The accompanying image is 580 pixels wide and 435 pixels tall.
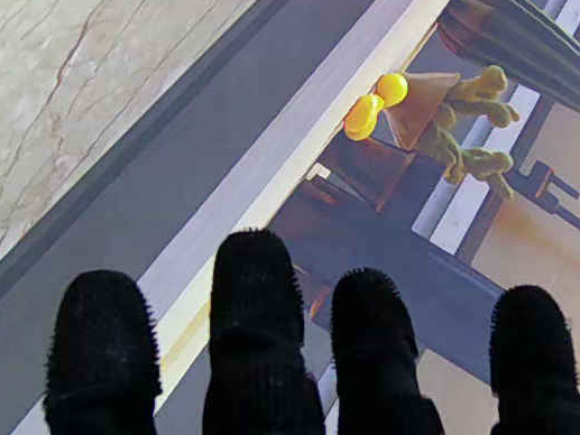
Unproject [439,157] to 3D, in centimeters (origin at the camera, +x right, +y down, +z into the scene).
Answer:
(14.3, -5.7, 57.6)

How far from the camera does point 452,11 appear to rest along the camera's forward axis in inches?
25.98

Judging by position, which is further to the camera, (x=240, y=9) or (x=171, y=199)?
(x=240, y=9)

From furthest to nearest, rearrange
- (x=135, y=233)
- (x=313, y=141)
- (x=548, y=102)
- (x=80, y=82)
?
(x=548, y=102) > (x=313, y=141) > (x=135, y=233) > (x=80, y=82)

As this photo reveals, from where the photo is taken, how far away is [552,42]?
26.36 inches

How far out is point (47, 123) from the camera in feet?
1.29

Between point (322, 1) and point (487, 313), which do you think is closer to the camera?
point (487, 313)

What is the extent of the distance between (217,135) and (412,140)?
179 millimetres

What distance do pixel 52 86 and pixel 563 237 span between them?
44.8 cm

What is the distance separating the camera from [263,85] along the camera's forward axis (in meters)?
0.58

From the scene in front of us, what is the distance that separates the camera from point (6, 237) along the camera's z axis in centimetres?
45.4

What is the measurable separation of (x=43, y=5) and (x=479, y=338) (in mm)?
389

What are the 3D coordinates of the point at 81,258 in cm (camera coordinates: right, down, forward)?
(-15.1, 3.2, 48.5)

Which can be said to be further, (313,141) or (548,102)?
(548,102)

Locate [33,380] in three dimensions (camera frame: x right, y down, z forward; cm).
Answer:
(-17.2, 11.3, 44.4)

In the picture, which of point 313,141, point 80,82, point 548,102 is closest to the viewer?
point 80,82

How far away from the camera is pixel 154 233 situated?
0.50 m

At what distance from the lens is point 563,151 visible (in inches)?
23.89

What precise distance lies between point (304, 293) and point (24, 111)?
9.29 inches

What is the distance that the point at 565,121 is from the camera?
2.046 feet

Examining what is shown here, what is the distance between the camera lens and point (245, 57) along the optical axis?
1.926ft

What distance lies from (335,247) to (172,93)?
193 mm

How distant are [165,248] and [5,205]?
11.8 centimetres
